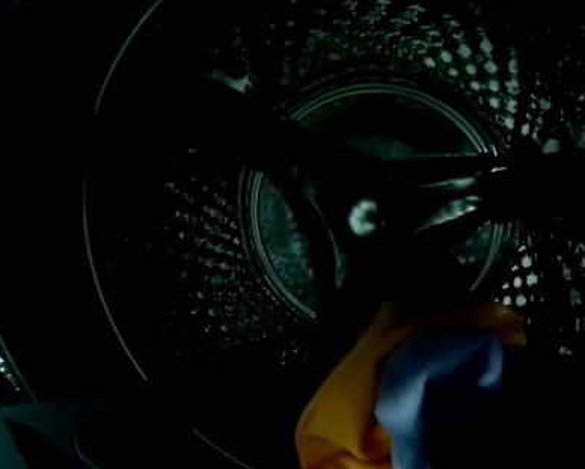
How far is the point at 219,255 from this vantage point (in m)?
0.428

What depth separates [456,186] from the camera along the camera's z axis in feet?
1.110

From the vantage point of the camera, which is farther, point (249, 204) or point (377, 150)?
point (249, 204)

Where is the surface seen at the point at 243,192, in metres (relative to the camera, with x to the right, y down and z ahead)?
(-0.104, -0.091, 0.486)

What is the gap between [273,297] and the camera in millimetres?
514

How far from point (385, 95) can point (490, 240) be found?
31.7 cm

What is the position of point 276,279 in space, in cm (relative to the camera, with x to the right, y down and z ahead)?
(-3.9, 10.8, 54.1)

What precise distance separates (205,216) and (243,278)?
0.503 ft

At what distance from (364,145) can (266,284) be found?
14.12 inches

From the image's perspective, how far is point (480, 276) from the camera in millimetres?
343

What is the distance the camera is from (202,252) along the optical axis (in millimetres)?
391

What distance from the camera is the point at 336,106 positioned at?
0.403 meters

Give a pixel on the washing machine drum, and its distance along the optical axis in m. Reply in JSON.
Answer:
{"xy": [281, 195], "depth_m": 0.469}

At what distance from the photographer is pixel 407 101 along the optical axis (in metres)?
0.352

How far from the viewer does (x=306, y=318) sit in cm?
51.0

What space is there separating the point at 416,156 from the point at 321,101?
0.652 feet
